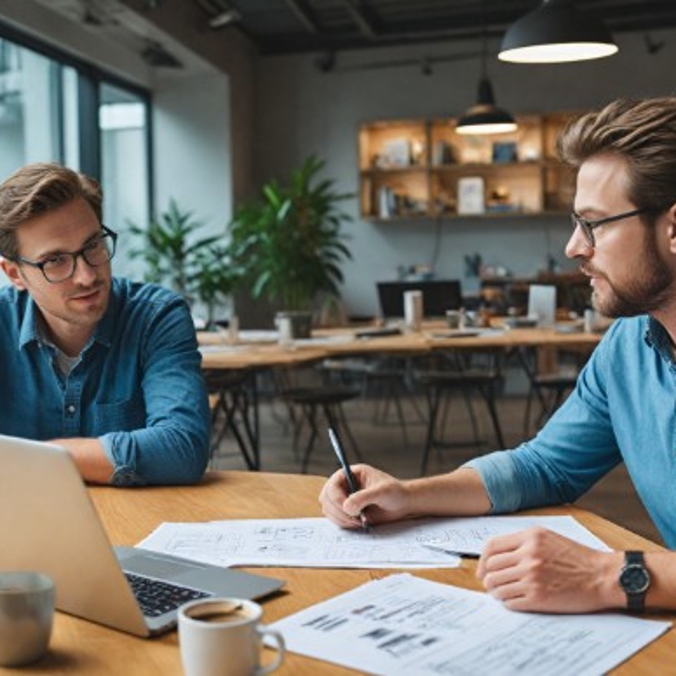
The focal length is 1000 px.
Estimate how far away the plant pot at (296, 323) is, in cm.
535.2
